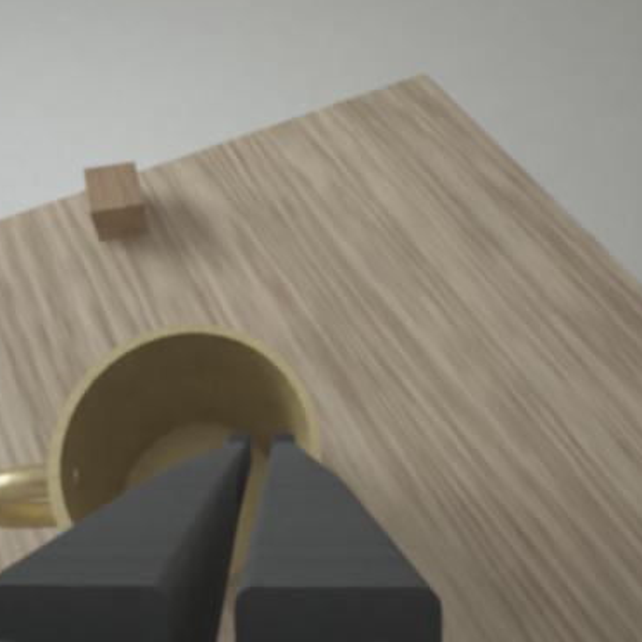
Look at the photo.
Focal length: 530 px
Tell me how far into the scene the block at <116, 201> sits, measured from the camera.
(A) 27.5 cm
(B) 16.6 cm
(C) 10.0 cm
A
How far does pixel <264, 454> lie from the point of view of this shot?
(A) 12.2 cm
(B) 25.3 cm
B
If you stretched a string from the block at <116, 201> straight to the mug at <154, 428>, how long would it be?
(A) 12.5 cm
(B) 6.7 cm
A
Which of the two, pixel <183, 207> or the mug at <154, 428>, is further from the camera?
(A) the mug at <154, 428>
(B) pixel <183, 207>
B
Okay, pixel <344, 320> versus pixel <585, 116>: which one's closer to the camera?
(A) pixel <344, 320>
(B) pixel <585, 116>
A
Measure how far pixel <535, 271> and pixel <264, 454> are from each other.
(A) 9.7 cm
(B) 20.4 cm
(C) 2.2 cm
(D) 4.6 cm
B
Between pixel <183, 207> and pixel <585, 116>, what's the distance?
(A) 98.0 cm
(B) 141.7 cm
B
